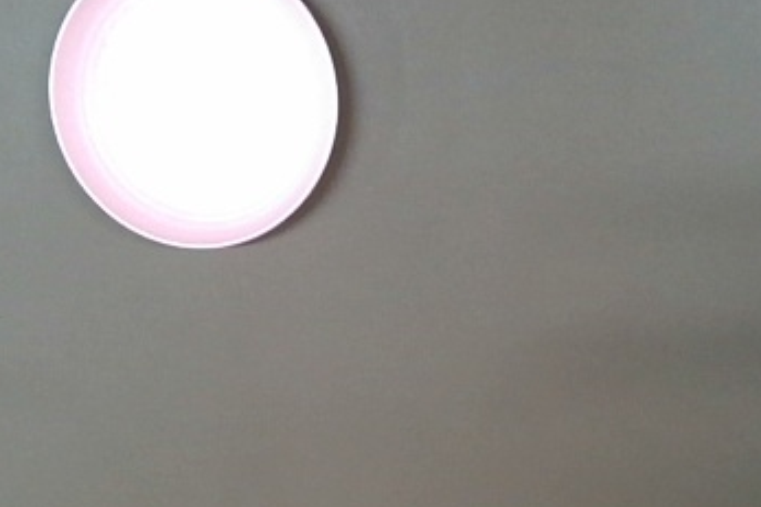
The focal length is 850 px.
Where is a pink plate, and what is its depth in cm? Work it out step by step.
Pixel: (191, 75)
Opposite edges: (51, 96), (336, 96)
Apparent span = 336 - 51 = 285 px
Real span ≈ 19.1 cm
Depth = focal length · real span / apparent span = 850 · 19.1 / 285 = 57.0 cm
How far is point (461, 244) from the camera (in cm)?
60.5
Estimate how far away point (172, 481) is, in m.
0.668
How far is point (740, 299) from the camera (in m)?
0.603
